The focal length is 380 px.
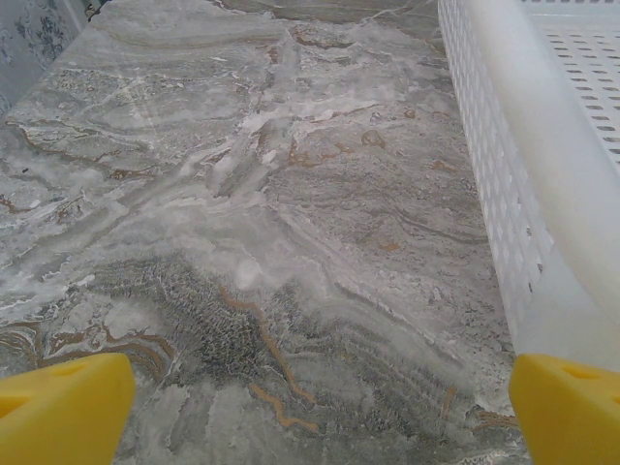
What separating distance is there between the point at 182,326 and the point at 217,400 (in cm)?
3.4

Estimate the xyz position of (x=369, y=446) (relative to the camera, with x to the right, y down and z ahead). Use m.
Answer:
(0.019, 0.073, 0.129)

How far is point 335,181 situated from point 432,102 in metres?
0.09

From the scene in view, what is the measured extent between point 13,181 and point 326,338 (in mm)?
193

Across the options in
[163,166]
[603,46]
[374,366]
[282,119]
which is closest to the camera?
[374,366]

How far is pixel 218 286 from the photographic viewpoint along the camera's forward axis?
6.55 inches

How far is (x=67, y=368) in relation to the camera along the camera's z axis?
3.24 inches

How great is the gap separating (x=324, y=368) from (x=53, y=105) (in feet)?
0.80

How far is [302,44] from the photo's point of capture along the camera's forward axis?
286 mm

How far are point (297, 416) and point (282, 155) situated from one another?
135 mm

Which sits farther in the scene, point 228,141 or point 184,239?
point 228,141

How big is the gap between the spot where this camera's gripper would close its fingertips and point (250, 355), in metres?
0.06

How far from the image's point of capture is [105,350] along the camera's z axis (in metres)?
0.15

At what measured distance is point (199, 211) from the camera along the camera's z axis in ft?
0.63

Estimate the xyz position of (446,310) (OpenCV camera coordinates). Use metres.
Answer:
(0.055, 0.032, 0.157)

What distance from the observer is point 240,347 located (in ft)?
0.49

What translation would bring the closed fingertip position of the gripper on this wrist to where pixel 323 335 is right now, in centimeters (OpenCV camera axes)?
(0.2, 0.6, 5.9)

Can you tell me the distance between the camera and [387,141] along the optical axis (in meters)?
0.22

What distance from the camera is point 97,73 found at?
0.27m

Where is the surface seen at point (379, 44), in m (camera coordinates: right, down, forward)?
(0.048, -0.142, 0.283)

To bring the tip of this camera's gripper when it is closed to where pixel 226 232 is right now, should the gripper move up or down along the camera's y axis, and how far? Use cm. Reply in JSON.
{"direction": "up", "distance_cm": 3.6}

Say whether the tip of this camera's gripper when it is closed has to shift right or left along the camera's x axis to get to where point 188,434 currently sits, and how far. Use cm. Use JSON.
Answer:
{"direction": "left", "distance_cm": 4.6}

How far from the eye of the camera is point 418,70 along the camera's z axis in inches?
10.29

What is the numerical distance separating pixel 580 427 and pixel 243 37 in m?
0.31

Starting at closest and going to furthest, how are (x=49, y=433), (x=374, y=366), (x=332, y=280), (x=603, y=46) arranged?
(x=49, y=433) → (x=374, y=366) → (x=332, y=280) → (x=603, y=46)

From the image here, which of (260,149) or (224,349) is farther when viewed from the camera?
(260,149)

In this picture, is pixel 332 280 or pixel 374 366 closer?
pixel 374 366
